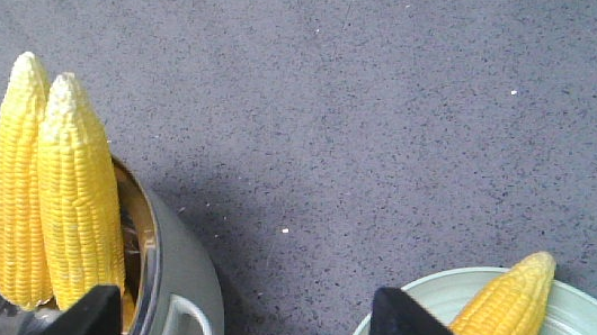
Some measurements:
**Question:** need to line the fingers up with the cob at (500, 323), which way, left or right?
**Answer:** right

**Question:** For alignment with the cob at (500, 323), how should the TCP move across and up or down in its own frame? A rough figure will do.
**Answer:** right by 15 centimetres, down by 12 centimetres

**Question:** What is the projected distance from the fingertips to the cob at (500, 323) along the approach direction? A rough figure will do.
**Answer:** 17 centimetres

